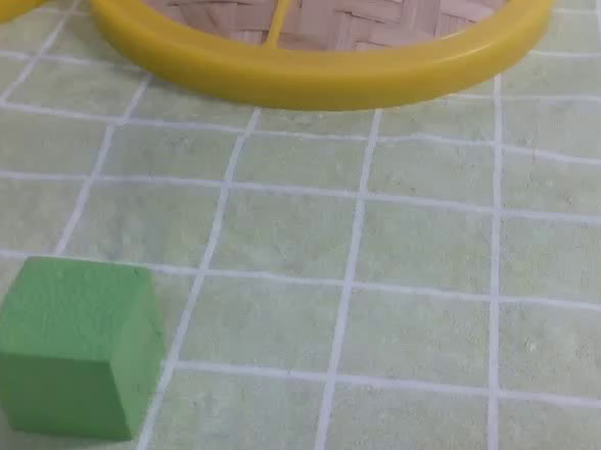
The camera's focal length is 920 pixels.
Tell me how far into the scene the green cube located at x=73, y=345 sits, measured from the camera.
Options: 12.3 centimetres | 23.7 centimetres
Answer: 23.7 centimetres
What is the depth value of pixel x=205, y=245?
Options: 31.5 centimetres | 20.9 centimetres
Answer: 31.5 centimetres
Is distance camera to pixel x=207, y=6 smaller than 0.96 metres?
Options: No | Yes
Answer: Yes
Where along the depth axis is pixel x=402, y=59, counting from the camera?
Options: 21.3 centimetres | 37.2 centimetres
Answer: 37.2 centimetres
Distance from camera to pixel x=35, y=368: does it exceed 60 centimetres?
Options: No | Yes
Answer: No
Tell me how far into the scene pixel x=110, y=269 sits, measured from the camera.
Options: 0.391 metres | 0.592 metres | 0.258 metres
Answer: 0.258 metres
